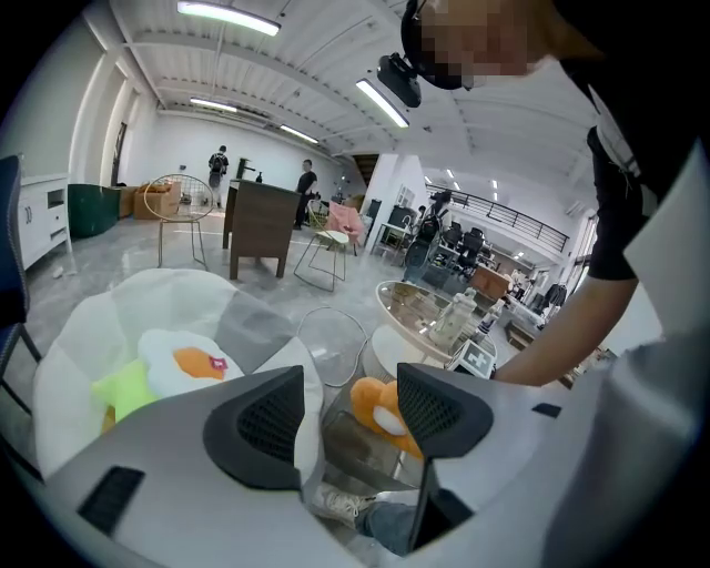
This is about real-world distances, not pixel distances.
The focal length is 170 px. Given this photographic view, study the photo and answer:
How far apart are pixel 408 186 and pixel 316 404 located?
543.2 cm

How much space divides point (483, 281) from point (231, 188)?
3.446m

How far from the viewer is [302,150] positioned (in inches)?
166.38

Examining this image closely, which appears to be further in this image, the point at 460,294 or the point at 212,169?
the point at 212,169

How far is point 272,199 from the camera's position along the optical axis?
3.467 feet

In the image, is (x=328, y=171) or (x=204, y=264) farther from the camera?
(x=328, y=171)

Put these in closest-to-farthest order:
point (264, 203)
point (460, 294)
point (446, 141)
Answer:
point (460, 294)
point (264, 203)
point (446, 141)

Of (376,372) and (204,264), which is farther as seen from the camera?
(204,264)

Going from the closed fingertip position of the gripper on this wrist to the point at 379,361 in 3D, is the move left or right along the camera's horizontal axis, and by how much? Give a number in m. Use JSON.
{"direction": "right", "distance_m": 0.120}

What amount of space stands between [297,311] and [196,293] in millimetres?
692

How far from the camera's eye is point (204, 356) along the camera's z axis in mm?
325

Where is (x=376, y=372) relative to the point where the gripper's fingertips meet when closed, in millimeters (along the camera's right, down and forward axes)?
(109, 345, 589)

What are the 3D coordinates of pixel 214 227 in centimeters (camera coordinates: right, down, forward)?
(-215.5, -89.7, 213.9)

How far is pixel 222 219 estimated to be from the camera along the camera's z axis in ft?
8.931

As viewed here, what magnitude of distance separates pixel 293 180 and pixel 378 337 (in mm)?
5533

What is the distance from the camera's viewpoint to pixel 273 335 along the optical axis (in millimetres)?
520

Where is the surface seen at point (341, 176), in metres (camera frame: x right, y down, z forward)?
(-0.331, -3.741, 5.204)

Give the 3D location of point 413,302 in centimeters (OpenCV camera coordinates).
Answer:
(28.1, 8.1, 72.0)

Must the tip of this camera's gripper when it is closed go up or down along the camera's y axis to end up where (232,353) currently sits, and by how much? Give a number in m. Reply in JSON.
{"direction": "down", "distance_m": 0.172}

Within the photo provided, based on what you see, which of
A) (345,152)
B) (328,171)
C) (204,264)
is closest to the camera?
(204,264)

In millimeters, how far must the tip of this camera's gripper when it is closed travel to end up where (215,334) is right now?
606

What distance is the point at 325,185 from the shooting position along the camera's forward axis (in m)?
5.148

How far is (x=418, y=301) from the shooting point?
2.468 ft

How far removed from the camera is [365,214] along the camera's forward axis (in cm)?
436.6

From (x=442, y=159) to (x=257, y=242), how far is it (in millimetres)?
4323

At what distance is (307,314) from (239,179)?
1.062m

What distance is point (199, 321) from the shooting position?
1.481 ft
